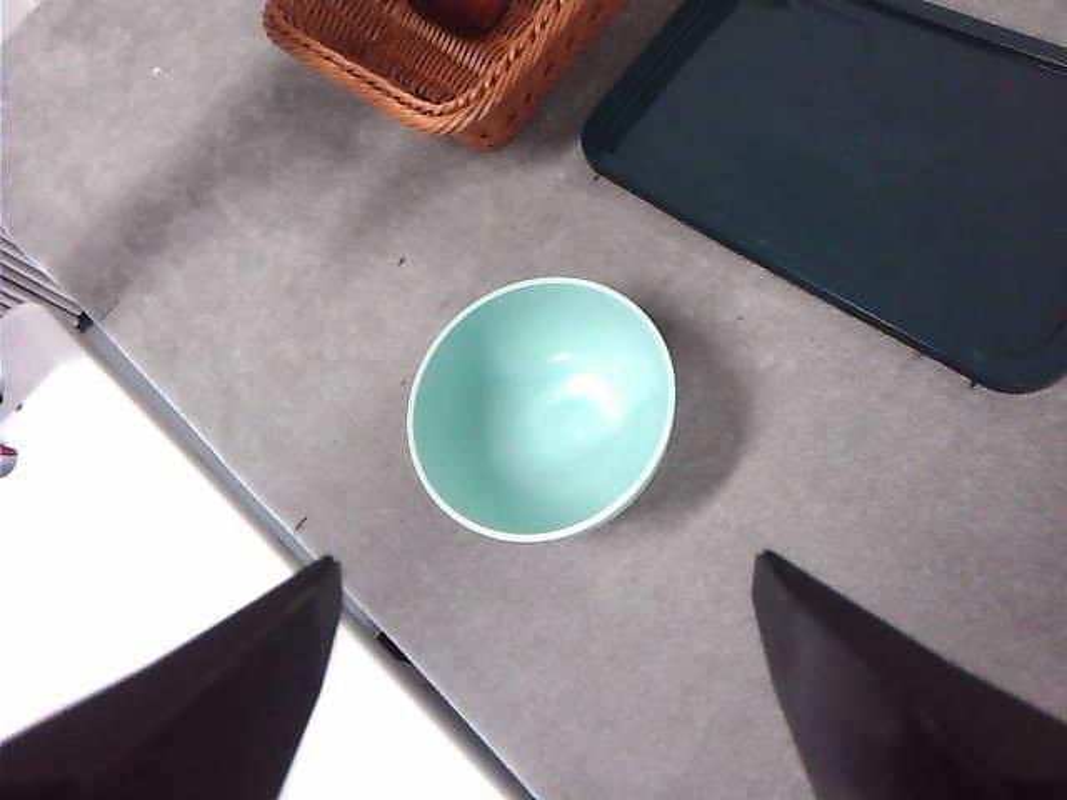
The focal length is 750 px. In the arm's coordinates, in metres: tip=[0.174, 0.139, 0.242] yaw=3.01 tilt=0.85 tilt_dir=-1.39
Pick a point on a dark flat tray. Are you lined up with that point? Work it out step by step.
Dark flat tray: at (851, 167)
Spot straight below the gripper: (718, 677)
Gap right in the picture: about 0.085 m
Gap up in the picture: about 0.234 m
Picture right, in the arm's axes = (cos(yaw), sin(yaw)) = (cos(3.01), sin(3.01)) = (-0.991, 0.131)
Picture up, in the arm's axes = (-sin(yaw), cos(yaw)) = (-0.131, -0.991)
Move = gap right * picture right + gap up * picture up = 0.085 * (-0.991, 0.131) + 0.234 * (-0.131, -0.991) = (-0.115, -0.221) m
New position = tip + move = (0.174, 0.139) + (-0.115, -0.221) = (0.059, -0.082) m
Distance to move = sqrt((-0.115)^2 + (-0.221)^2) = 0.249 m
Lined up (within 0.02 m)? 0.249 >= 0.02, so no
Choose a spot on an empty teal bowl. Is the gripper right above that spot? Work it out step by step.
Empty teal bowl: at (542, 409)
Spot straight below the gripper: (718, 677)
Gap right in the picture: about -0.075 m
Gap up in the picture: about 0.128 m
Picture right, in the arm's axes = (cos(yaw), sin(yaw)) = (cos(3.01), sin(3.01)) = (-0.991, 0.131)
Picture up, in the arm's axes = (-sin(yaw), cos(yaw)) = (-0.131, -0.991)
Move = gap right * picture right + gap up * picture up = -0.075 * (-0.991, 0.131) + 0.128 * (-0.131, -0.991) = (0.058, -0.137) m
New position = tip + move = (0.174, 0.139) + (0.058, -0.137) = (0.232, 0.002) m
Distance to move = sqrt(0.058^2 + (-0.137)^2) = 0.149 m
Lined up (within 0.02 m)? 0.149 >= 0.02, so no
